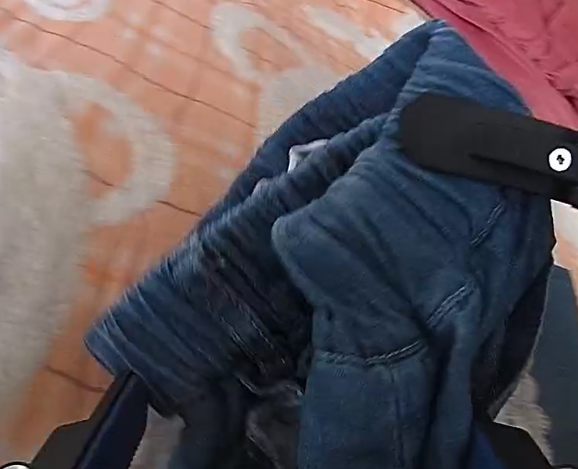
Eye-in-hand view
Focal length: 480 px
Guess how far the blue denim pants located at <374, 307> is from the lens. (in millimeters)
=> 104 mm
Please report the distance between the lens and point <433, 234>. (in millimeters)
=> 105 mm
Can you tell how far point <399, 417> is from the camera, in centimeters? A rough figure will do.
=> 10 cm
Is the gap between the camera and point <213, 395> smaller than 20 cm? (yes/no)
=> Yes
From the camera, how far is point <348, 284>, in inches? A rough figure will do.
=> 4 in
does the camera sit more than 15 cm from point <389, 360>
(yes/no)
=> No
